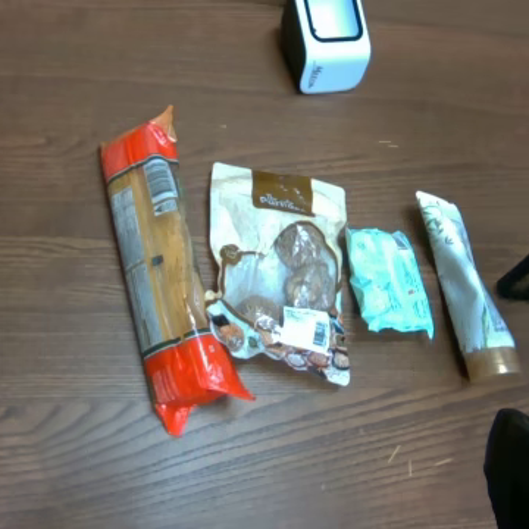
To get to the orange-ended long packet at pixel column 188, row 365 in this view, which way must the white barcode scanner at pixel column 325, row 37 slide, left or right? Left
right or left: where does the orange-ended long packet at pixel column 188, row 365 have to go to get to the small teal packet at pixel column 384, row 269? Right
In screen terms, is the white barcode scanner at pixel column 325, row 37 up or down from the small teal packet at pixel column 384, row 269? Up
Which way does the orange-ended long packet at pixel column 188, row 365 have to go in the picture to reach the white barcode scanner at pixel column 325, row 37? Up or down? Up
